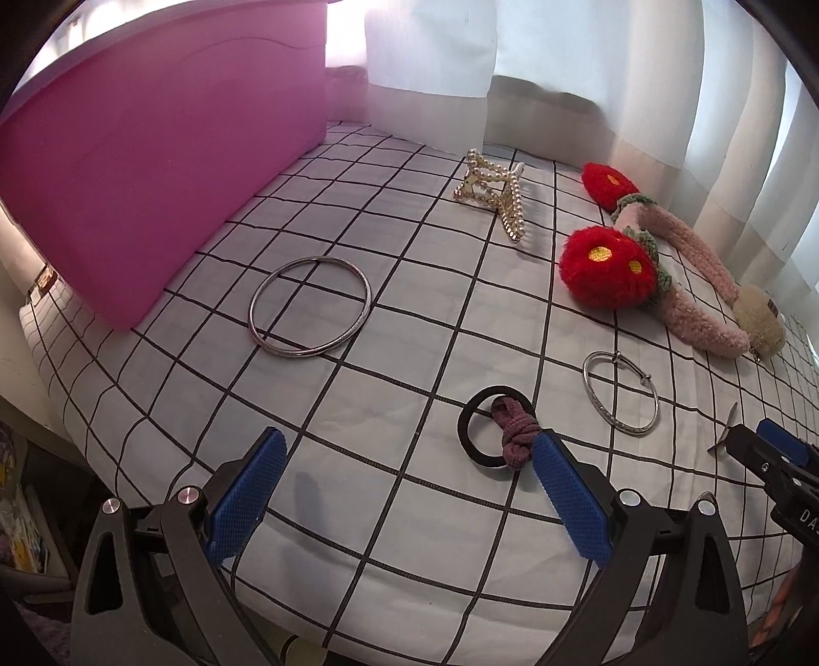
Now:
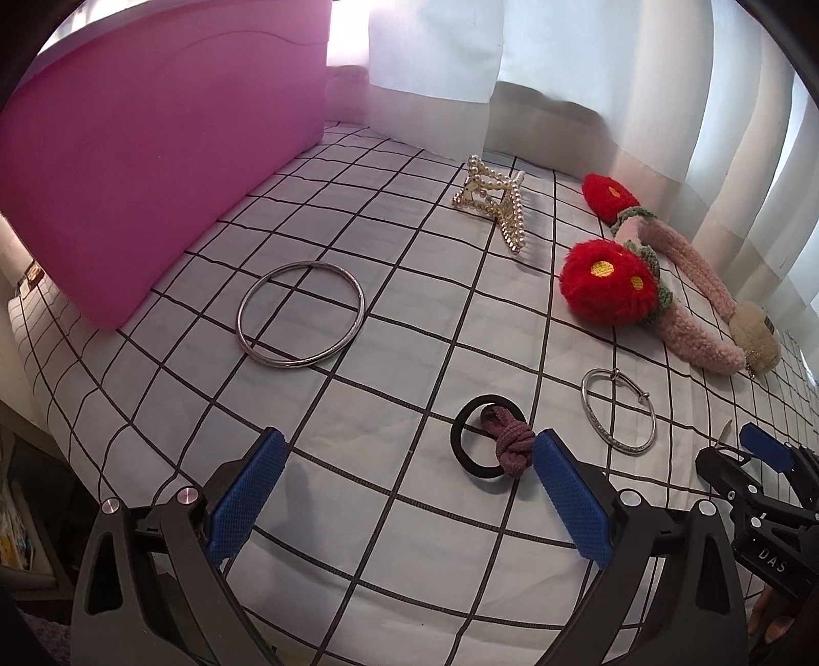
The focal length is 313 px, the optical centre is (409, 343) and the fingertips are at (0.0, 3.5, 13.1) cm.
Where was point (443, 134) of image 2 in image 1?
[442, 129]
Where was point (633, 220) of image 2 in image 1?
[633, 207]
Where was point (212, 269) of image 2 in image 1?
[223, 268]
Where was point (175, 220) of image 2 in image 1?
[185, 221]
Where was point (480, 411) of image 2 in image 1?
[491, 402]
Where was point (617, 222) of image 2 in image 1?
[616, 209]
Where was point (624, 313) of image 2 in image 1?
[624, 297]
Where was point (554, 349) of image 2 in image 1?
[555, 333]
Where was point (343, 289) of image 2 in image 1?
[350, 281]
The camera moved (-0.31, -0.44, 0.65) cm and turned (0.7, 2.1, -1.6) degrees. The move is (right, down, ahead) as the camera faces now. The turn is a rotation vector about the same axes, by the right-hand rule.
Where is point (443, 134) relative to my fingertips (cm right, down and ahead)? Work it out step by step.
In image 1: (442, 129)
Lens distortion: too large to triangulate
Estimated depth ≈ 25.2 cm
Right of the camera ≈ 3.3 cm
Down from the camera ≈ -20.1 cm
Offset = (right, down, depth) - fingertips = (3.3, -20.1, 25.2) - (0.0, 3.5, 13.1) = (3.3, -23.6, 12.1) cm
Would the fingertips close on that exact spot? no
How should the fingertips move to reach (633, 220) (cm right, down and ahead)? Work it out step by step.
In image 1: (633, 207)
Lens distortion: too large to triangulate
Estimated depth ≈ 18.8 cm
Right of the camera ≈ 17.9 cm
Down from the camera ≈ -9.8 cm
Offset = (right, down, depth) - fingertips = (17.9, -9.8, 18.8) - (0.0, 3.5, 13.1) = (17.9, -13.3, 5.7) cm
Would the fingertips close on that exact spot? no
